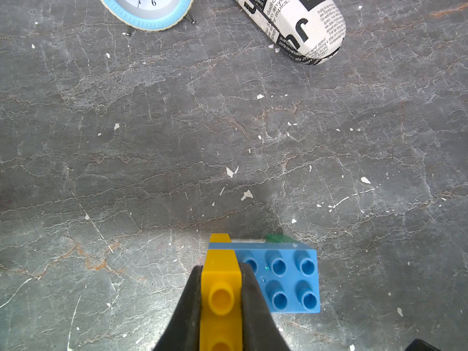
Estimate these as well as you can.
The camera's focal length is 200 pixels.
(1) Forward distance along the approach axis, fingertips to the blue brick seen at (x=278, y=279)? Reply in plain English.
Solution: The blue brick seen at (x=278, y=279) is 0.9 cm ahead.
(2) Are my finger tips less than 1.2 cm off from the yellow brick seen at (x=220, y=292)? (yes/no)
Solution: No
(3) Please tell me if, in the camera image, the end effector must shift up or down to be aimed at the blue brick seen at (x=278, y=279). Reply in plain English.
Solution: Looks like down.
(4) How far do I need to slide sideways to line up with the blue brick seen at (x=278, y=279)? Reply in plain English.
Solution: Roughly 3.2 cm to the right.
